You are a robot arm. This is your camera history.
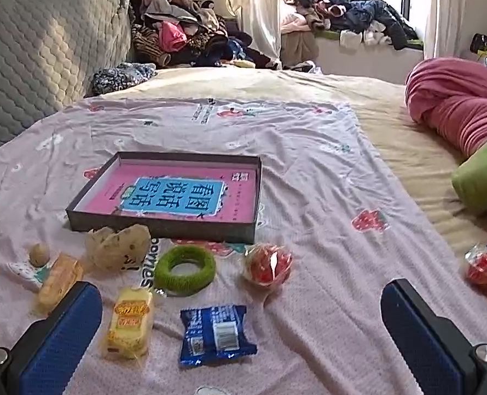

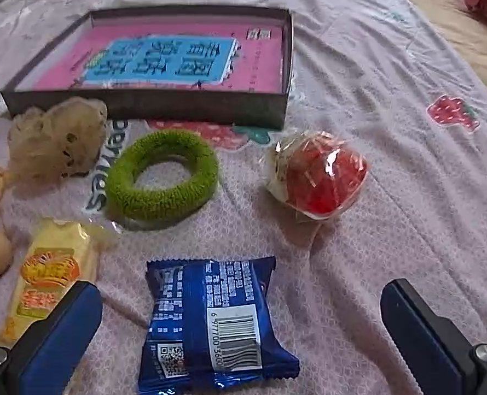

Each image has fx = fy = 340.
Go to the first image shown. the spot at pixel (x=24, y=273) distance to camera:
37cm
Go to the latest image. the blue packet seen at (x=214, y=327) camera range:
14cm
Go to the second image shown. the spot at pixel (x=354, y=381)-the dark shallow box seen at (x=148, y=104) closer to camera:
the spot at pixel (x=354, y=381)
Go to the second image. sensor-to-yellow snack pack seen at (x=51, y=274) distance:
15cm
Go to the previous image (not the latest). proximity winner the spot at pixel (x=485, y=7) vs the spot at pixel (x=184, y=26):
the spot at pixel (x=184, y=26)
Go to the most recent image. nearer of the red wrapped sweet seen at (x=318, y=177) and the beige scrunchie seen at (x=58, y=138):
the red wrapped sweet
